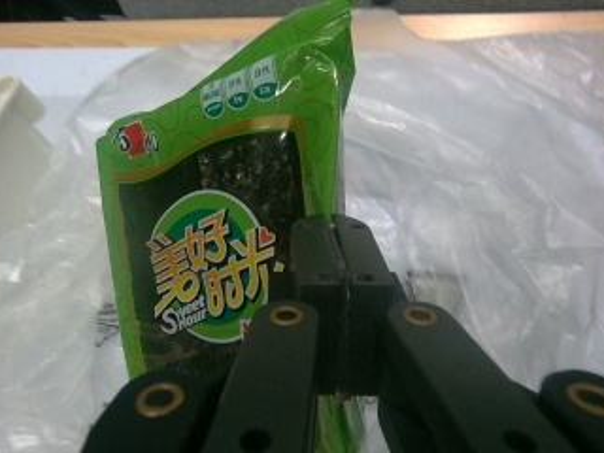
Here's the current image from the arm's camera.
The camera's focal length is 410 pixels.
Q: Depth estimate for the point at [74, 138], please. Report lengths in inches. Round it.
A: 9 inches
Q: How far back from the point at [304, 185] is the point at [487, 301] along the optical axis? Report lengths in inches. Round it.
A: 3 inches
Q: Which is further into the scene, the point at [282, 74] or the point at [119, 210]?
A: the point at [119, 210]
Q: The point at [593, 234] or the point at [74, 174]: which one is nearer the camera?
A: the point at [593, 234]
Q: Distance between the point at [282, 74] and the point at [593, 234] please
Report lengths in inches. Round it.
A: 6 inches
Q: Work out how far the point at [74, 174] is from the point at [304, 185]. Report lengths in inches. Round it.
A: 7 inches
